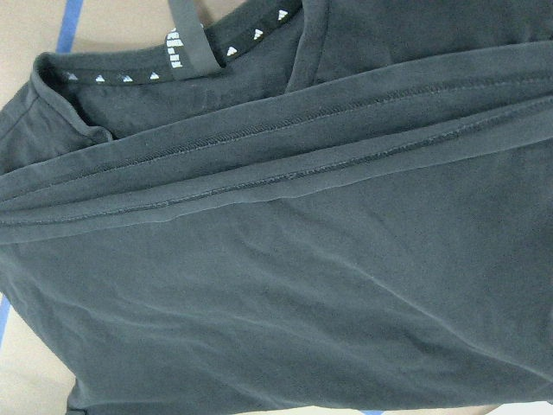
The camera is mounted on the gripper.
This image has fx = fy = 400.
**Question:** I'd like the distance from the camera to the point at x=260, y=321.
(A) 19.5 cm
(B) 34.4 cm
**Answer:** B

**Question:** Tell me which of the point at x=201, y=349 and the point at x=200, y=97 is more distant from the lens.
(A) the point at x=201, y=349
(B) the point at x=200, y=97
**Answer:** A

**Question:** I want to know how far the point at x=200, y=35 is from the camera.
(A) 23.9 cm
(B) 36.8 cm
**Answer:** A

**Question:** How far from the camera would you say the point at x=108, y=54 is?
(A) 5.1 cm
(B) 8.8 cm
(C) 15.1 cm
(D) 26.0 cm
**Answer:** D

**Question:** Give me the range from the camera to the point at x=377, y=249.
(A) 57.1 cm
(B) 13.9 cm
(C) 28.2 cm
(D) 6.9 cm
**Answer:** C

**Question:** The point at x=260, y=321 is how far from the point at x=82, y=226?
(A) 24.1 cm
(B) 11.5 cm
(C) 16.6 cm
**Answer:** C

